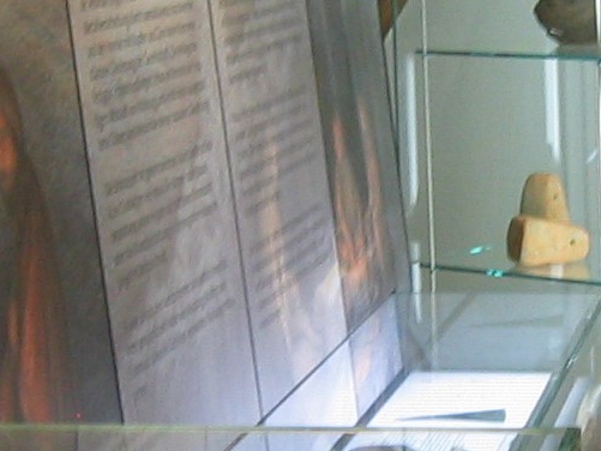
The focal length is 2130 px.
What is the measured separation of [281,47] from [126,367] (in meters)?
0.81

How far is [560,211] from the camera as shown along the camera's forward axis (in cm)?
409

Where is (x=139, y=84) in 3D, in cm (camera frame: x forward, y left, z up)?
(284, 21, 18)

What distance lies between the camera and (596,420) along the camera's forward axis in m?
4.10

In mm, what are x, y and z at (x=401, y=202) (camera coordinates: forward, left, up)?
(4018, -189, 44)

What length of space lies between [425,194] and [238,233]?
99 cm

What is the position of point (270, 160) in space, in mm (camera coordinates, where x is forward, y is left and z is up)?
(3287, 44, 99)

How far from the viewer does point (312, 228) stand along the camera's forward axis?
347 cm

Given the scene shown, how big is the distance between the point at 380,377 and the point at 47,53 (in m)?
1.25

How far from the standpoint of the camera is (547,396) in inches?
116

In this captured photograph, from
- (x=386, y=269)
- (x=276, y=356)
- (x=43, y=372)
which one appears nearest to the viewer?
(x=43, y=372)

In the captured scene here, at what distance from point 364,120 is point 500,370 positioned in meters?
0.69

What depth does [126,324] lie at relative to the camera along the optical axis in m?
2.75

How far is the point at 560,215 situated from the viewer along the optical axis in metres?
4.09

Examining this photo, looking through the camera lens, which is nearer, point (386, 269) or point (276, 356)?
point (276, 356)

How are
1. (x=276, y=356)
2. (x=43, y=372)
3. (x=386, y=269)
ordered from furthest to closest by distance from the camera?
(x=386, y=269) → (x=276, y=356) → (x=43, y=372)

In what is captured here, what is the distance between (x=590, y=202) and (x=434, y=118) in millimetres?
343

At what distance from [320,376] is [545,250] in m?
0.85

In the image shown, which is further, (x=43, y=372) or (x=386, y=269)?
(x=386, y=269)

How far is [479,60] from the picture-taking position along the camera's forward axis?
405 centimetres

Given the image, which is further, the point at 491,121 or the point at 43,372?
the point at 491,121

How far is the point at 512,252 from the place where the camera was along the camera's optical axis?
409cm

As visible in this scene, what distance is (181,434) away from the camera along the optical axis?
198cm
